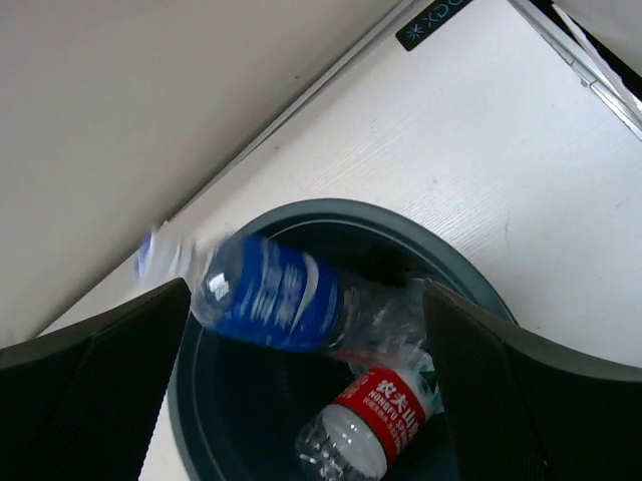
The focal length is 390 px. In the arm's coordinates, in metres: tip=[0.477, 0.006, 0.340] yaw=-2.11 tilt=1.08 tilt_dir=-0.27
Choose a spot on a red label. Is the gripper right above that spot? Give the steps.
Red label: pixel (379, 396)
Going straight down, the gripper lands at: (445, 296)
Gap right in the image ≈ -0.015 m
Gap up in the image ≈ -0.070 m
Image right, in the arm's axes = (cos(yaw), sin(yaw)) = (cos(-2.11), sin(-2.11)) = (-0.513, -0.858)
Image up, in the arm's axes = (-sin(yaw), cos(yaw)) = (0.858, -0.513)
Move = gap right × image right + gap up × image up = -0.015 × (-0.513, -0.858) + (-0.070) × (0.858, -0.513) = (-0.052, 0.049) m
Goal = tip + move = (0.477, 0.006) + (-0.052, 0.049) = (0.425, 0.055) m
Length of the move = √((-0.052)² + 0.049²) = 0.071 m
Lined up (within 0.02 m)? 0.071 ≥ 0.02, so no
